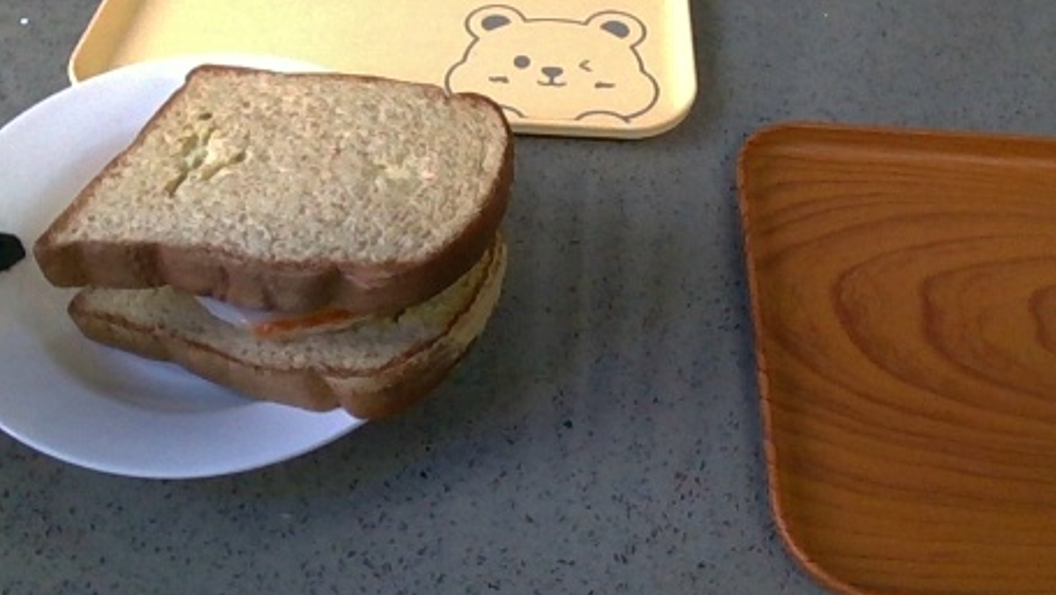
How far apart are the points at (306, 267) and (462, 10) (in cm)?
25.6
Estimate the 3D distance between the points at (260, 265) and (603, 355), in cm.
14.6
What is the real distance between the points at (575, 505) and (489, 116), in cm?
14.3
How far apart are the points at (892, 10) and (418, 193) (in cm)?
34.0
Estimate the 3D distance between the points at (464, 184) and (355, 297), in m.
0.05
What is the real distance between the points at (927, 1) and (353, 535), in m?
0.43
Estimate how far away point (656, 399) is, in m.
0.35
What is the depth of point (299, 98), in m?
0.35
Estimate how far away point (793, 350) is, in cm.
36.4
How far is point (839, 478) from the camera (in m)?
0.33
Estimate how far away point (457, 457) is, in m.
0.33
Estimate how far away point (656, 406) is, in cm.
34.7
